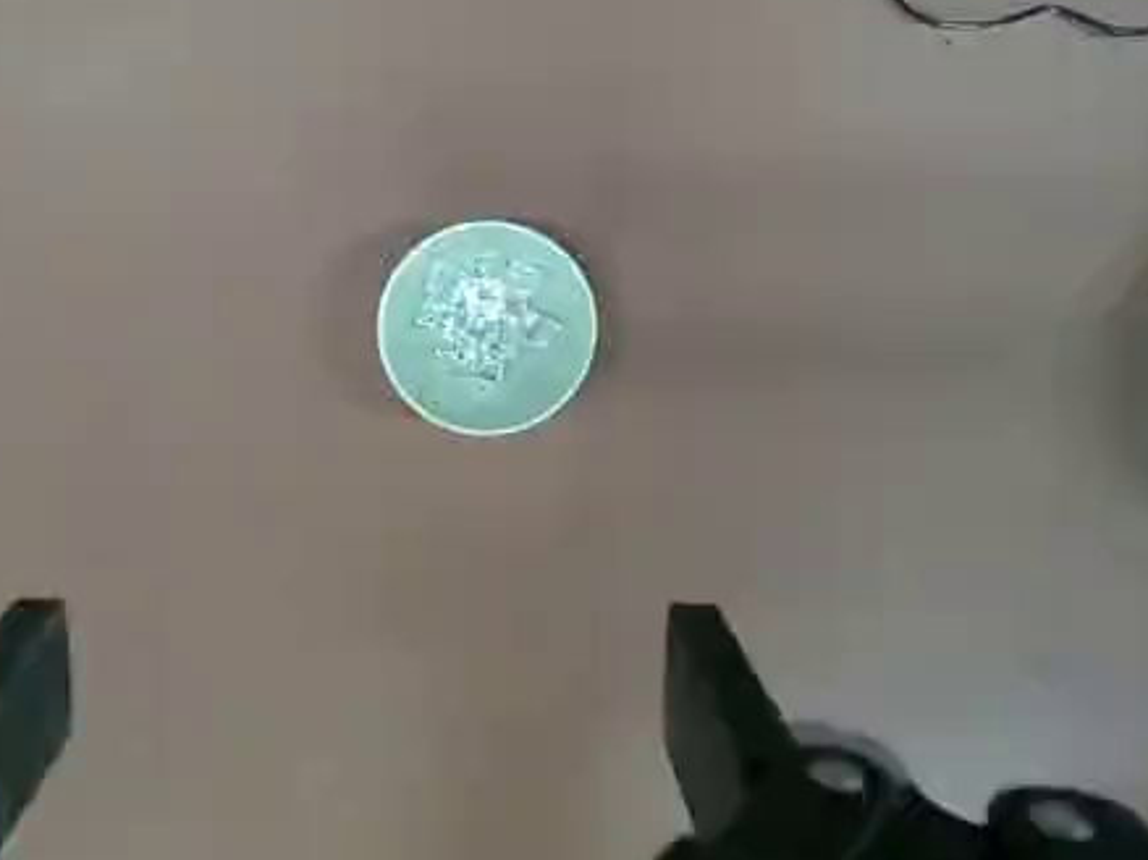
how wide would u say the small green bowl at (488, 308) is

The small green bowl at (488, 308): about 124 millimeters.

Estimate depth: the small green bowl at (488, 308).

574 millimeters.

